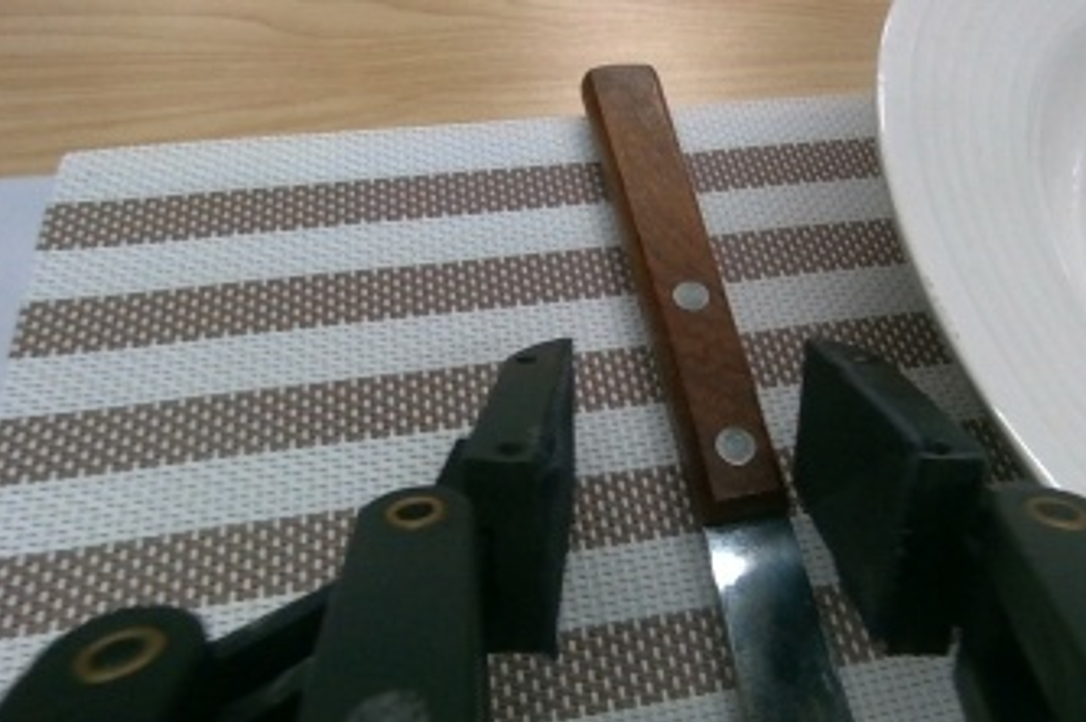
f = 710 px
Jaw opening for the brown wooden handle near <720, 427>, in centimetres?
1.4 cm
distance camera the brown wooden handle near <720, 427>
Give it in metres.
0.106 m
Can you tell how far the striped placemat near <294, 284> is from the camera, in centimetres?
12.5 cm
